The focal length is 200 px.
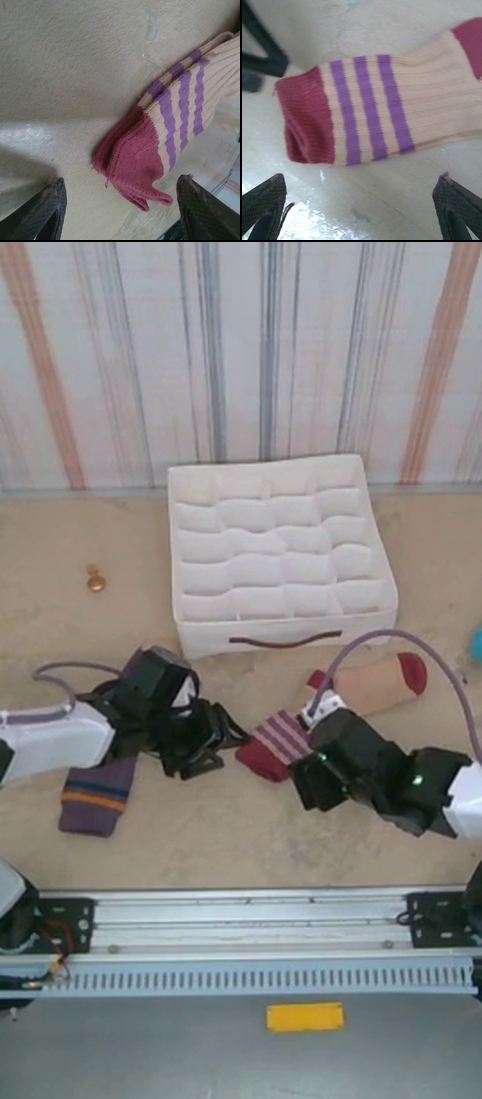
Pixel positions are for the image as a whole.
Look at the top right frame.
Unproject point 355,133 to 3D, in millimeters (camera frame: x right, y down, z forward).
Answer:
(-6, 11, 163)

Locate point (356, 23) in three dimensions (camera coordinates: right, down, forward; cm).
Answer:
(-0.5, -9.5, 19.3)

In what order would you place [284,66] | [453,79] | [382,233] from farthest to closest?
[453,79]
[382,233]
[284,66]

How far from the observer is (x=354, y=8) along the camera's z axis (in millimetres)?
197

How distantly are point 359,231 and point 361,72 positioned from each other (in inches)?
5.11

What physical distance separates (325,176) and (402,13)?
0.170 metres

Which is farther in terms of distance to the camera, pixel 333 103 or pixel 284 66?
pixel 333 103

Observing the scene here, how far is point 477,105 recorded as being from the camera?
0.169 metres

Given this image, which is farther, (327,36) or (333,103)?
(327,36)

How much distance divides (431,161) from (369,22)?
142mm

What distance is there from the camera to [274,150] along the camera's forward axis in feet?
0.550

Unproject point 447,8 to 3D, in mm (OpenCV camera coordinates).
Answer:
(84, -110, 192)

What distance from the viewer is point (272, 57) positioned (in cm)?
12.4

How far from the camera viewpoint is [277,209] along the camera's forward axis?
0.088 m

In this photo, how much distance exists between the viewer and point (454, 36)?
0.165m

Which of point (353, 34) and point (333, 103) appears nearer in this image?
point (333, 103)

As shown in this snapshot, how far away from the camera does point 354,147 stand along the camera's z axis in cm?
16.0

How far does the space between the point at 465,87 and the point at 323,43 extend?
13.7 cm

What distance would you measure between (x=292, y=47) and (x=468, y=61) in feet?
0.530

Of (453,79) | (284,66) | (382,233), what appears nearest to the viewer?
(284,66)

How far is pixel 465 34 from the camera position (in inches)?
6.48

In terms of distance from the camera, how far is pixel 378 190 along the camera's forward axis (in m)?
0.157
